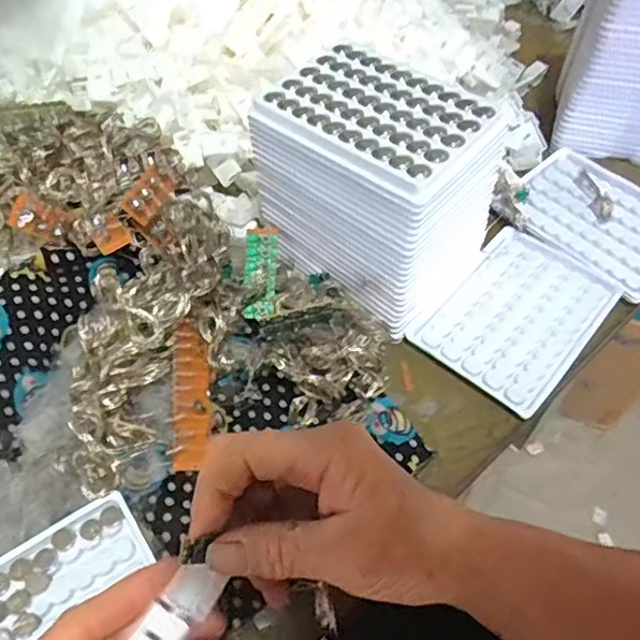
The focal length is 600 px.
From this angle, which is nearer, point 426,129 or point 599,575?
point 599,575

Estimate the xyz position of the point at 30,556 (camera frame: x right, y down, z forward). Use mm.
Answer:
(-152, 124, 317)

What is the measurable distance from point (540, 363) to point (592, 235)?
0.405 feet

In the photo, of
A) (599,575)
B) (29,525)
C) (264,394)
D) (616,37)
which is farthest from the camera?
(616,37)

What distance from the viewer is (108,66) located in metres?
0.481

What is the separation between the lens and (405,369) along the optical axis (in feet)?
1.294

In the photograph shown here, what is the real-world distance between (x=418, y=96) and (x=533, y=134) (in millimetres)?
189

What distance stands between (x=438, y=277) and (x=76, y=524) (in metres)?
0.262

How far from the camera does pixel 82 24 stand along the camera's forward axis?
49.7 cm

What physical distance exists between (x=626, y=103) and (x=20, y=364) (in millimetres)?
477

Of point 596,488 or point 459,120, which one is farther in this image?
point 596,488

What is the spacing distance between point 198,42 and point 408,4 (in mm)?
176

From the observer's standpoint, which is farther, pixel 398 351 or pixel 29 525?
pixel 398 351

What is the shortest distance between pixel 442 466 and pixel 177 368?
0.173m

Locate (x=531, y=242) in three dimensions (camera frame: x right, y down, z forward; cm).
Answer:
(15.6, -5.8, 44.6)

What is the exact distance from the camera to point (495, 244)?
1.488 feet

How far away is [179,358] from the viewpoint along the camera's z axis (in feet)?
1.259

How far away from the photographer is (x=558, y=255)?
43.8 cm

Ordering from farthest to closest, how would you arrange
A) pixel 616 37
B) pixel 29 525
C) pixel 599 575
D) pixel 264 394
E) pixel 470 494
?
pixel 470 494, pixel 616 37, pixel 264 394, pixel 29 525, pixel 599 575

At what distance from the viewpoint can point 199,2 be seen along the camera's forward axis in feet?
1.558

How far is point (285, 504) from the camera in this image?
283 mm

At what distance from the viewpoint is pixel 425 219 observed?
0.328 meters

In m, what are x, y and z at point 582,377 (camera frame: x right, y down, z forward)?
(0.478, 0.105, 1.098)
